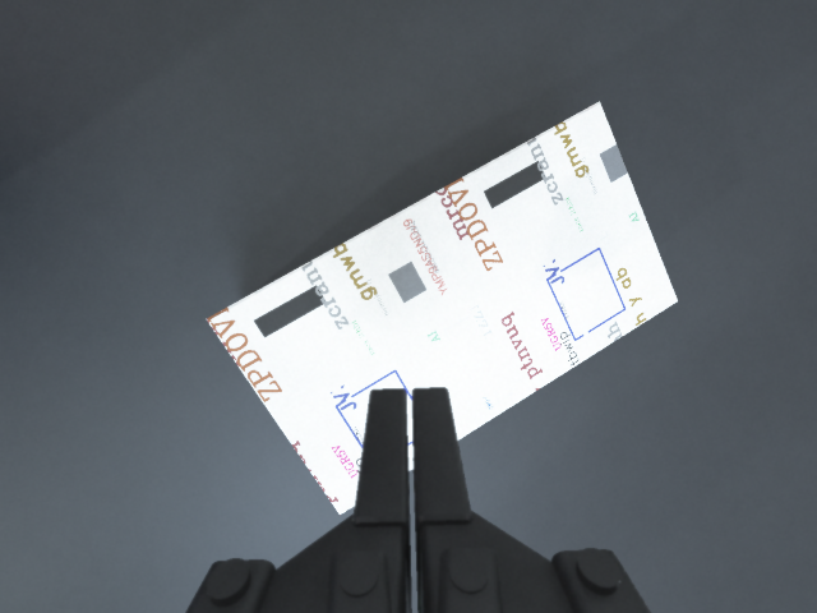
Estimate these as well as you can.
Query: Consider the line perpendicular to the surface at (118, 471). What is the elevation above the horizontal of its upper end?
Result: 90 deg
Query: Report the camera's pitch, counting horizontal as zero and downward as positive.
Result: 77 deg
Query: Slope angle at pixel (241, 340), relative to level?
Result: 0 deg
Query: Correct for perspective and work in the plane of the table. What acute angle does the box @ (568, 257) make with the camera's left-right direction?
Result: 29 deg
